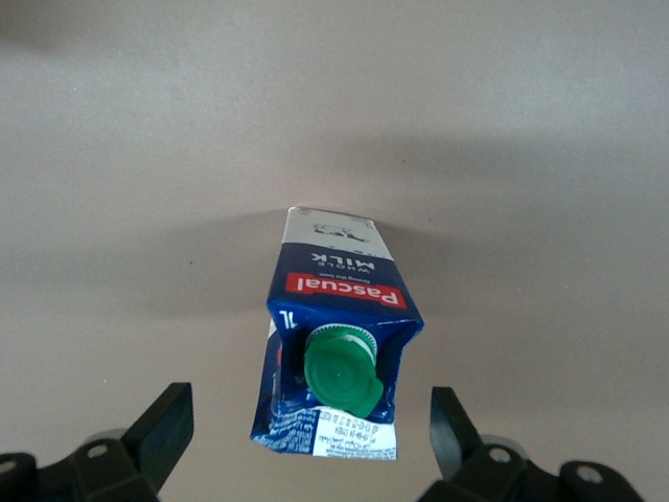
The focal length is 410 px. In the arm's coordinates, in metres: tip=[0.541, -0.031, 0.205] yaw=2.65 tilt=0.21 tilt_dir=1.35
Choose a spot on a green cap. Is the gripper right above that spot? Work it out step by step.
Green cap: at (341, 367)
Spot straight below the gripper: (312, 398)
Error right in the picture ≈ 0.013 m
Error up in the picture ≈ 0.015 m
Picture right, in the arm's axes = (cos(yaw), sin(yaw)) = (cos(2.65), sin(2.65)) = (-0.882, 0.472)
Picture up, in the arm's axes = (-sin(yaw), cos(yaw)) = (-0.472, -0.882)
Move = error right * picture right + error up * picture up = 0.013 * (-0.882, 0.472) + 0.015 * (-0.472, -0.882) = (-0.019, -0.007) m
Goal = tip + move = (0.541, -0.031) + (-0.019, -0.007) = (0.522, -0.038) m
Distance to move = sqrt((-0.019)^2 + (-0.007)^2) = 0.02025 m
Lined up (within 0.02 m)? 0.02025 >= 0.02, so no
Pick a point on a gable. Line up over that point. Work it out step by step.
Gable: at (309, 439)
Spot straight below the gripper: (312, 398)
Error right in the picture ≈ -0.002 m
Error up in the picture ≈ -0.024 m
Picture right, in the arm's axes = (cos(yaw), sin(yaw)) = (cos(2.65), sin(2.65)) = (-0.882, 0.472)
Picture up, in the arm's axes = (-sin(yaw), cos(yaw)) = (-0.472, -0.882)
Move = error right * picture right + error up * picture up = -0.002 * (-0.882, 0.472) + (-0.024) * (-0.472, -0.882) = (0.013, 0.020) m
Goal = tip + move = (0.541, -0.031) + (0.013, 0.020) = (0.554, -0.011) m
Distance to move = sqrt(0.013^2 + 0.020^2) = 0.024 m
Lined up to begin with (within 0.02 m)? 0.024 >= 0.02, so no
